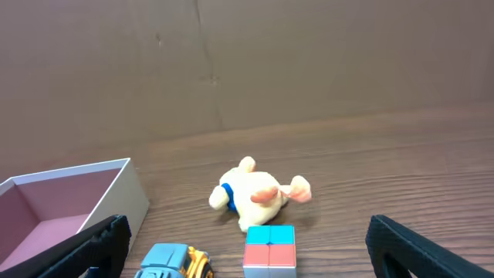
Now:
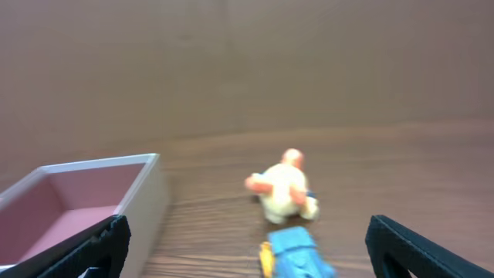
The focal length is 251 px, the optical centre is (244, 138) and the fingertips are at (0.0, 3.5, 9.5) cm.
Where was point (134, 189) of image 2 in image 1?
[107, 196]
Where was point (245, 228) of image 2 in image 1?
[225, 227]
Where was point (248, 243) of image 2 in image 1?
[228, 241]
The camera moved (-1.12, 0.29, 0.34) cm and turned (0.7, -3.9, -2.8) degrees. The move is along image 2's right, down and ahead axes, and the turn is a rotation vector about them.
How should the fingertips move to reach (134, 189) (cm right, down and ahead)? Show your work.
Match in image 1: (107, 196)
Lens distortion: small
Corrected for the turn = (107, 196) rotated by (-0.7, 3.9, 2.8) degrees = (125, 191)
Parallax in x = 125 - 134 = -9 px, too small to triangulate
Depth by eye ≈ 31.4 cm
Right of the camera ≈ -13.9 cm
Down from the camera ≈ 6.5 cm
Offset = (right, down, depth) - fingertips = (-13.9, 6.5, 31.4) - (0.0, 3.5, 9.5) = (-13.9, 3.0, 21.9) cm
Between the fingers? no
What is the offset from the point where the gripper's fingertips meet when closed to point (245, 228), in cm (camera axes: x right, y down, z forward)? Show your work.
Match in image 1: (225, 227)
Lens distortion: small
Corrected for the turn = (225, 227) rotated by (-0.7, 3.9, 2.8) degrees = (238, 230)
Parallax in x = 238 - 245 = -7 px, too small to triangulate
Depth by eye ≈ 34.7 cm
Right of the camera ≈ 0.1 cm
Down from the camera ≈ 12.6 cm
Offset = (right, down, depth) - fingertips = (0.1, 12.6, 34.7) - (0.0, 3.5, 9.5) = (0.1, 9.1, 25.2) cm
Between the fingers? no
